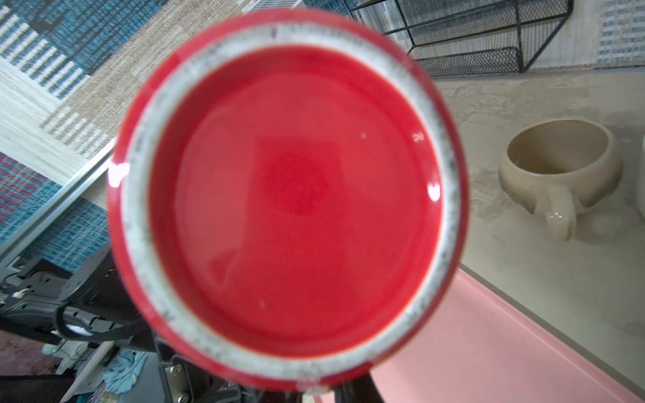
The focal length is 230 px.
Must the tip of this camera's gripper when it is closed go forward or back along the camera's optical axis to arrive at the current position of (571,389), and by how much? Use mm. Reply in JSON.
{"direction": "forward", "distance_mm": 112}

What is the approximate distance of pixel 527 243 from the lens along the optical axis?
0.948 feet

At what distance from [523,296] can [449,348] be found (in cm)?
10.2

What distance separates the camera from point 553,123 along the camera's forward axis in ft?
0.892

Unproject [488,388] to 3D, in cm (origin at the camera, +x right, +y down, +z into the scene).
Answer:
(17.7, 18.5, 23.6)

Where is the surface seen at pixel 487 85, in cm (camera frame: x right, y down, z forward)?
(36.8, -23.1, 49.3)

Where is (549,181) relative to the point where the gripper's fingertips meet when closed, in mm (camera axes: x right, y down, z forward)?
(247, -68, 146)

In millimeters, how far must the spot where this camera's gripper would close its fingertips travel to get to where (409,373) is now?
268

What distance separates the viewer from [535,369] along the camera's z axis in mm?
225

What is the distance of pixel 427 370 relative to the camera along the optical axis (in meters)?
0.275

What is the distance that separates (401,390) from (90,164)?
0.682 m

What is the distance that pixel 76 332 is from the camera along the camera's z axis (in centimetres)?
19.5

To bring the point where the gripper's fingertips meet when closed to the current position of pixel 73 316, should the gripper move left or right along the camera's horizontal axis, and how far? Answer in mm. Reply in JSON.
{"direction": "left", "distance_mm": 204}

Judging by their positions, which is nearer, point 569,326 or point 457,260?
point 457,260

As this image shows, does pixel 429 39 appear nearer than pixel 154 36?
No

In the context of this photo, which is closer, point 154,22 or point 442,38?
point 154,22

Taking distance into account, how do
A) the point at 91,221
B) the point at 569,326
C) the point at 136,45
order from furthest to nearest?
1. the point at 91,221
2. the point at 136,45
3. the point at 569,326

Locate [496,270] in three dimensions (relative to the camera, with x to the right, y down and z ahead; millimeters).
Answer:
(229, 87, 293)

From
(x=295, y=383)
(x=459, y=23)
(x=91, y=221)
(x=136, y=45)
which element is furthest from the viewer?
(x=91, y=221)

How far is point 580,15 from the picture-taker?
1.192 feet

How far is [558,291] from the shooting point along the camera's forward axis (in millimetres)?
249

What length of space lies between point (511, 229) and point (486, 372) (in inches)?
6.74

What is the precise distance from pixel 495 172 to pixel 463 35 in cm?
33.4

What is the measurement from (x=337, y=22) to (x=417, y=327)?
63mm

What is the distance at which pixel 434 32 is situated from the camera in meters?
0.551

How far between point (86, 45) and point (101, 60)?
0.027m

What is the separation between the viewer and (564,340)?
8.93 inches
